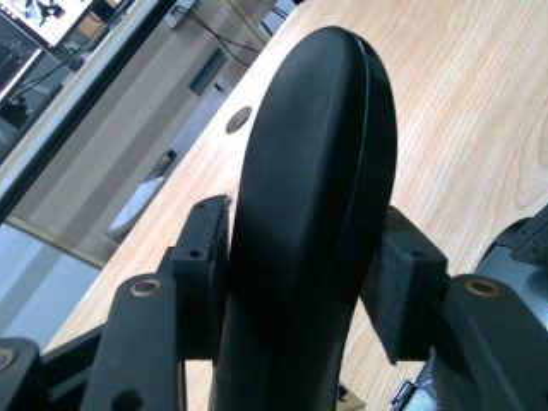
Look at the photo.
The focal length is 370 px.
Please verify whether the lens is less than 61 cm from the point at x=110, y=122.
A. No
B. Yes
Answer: A.
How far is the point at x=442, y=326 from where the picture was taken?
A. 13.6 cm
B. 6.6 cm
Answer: B.
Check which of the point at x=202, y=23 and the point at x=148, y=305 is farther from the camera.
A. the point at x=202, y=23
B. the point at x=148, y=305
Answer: A.
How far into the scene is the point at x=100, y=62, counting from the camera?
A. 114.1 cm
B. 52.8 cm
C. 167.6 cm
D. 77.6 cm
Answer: A.
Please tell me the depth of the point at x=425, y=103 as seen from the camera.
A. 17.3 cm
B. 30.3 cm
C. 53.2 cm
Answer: B.
